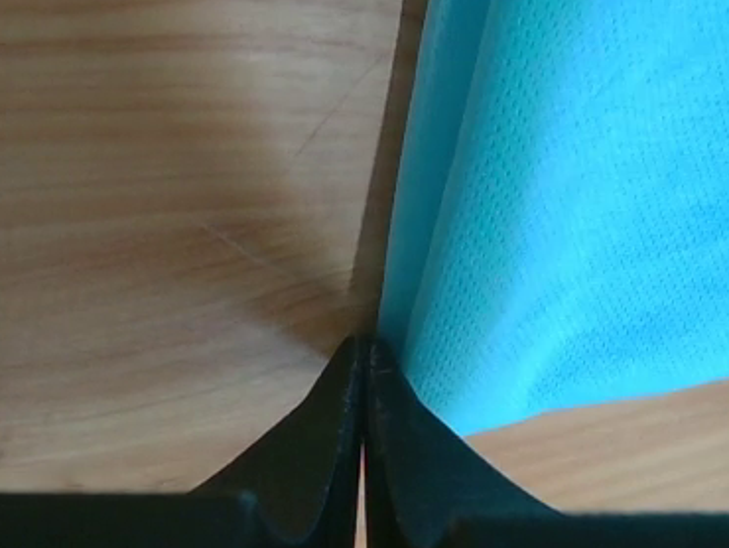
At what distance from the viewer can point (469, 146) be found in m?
0.122

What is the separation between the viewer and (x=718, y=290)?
0.558 ft

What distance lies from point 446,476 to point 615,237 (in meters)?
0.079

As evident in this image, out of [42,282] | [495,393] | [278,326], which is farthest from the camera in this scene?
[495,393]

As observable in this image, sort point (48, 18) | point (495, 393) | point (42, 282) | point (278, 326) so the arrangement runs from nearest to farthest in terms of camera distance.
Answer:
point (48, 18)
point (42, 282)
point (278, 326)
point (495, 393)

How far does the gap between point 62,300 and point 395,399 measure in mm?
54

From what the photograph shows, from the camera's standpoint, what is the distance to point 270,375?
147 mm

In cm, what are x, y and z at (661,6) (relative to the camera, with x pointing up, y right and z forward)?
(4.1, 4.6, 11.7)

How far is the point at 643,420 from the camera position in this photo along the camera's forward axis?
214 millimetres

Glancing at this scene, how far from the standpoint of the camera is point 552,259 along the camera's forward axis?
14.1cm

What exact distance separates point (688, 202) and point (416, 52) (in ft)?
0.225

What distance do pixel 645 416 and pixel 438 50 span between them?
0.461 ft

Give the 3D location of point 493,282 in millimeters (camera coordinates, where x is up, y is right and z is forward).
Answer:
(-2, 23, 139)

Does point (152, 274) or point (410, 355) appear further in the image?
point (410, 355)

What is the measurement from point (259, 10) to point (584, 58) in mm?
50

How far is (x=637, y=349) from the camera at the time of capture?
0.571ft

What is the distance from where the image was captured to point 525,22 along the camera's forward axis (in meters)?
0.110

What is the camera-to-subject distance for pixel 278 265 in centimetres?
13.0

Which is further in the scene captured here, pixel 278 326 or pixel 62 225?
pixel 278 326

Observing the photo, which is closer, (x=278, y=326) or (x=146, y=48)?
(x=146, y=48)

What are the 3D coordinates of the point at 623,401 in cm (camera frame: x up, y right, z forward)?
(-3.3, 6.8, 20.3)

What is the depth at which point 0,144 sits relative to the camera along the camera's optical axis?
3.94 inches

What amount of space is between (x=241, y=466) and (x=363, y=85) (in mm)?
57
